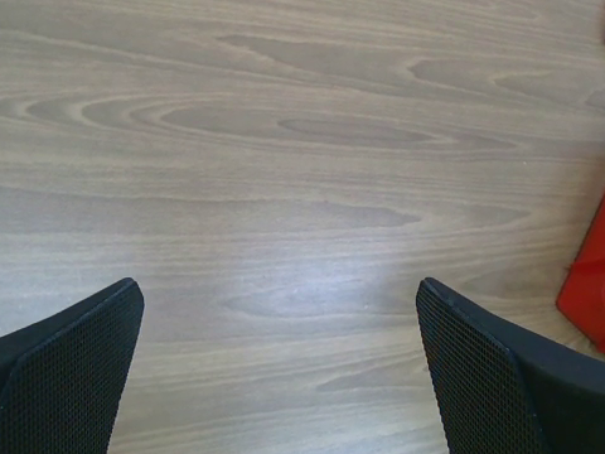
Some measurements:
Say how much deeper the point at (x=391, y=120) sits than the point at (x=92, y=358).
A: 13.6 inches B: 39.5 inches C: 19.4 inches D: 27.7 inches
A
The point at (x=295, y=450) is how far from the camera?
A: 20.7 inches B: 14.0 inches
B
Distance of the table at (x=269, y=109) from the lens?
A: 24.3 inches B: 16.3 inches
B
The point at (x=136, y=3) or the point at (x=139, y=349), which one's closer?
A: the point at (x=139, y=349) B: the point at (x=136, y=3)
A
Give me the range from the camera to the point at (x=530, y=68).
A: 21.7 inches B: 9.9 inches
A
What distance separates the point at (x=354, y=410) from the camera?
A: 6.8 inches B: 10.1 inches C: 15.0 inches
C
